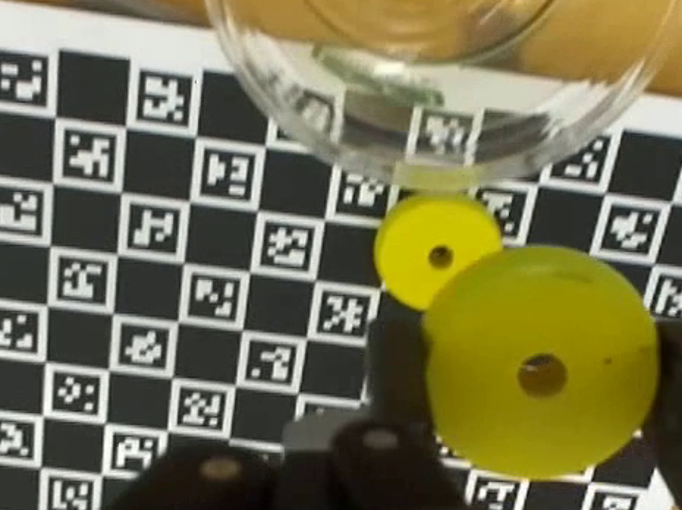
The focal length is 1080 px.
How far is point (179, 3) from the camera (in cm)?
31.1
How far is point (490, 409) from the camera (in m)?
0.16
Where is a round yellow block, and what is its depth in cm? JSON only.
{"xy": [559, 412], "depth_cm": 16.3}
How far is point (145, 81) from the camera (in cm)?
30.0
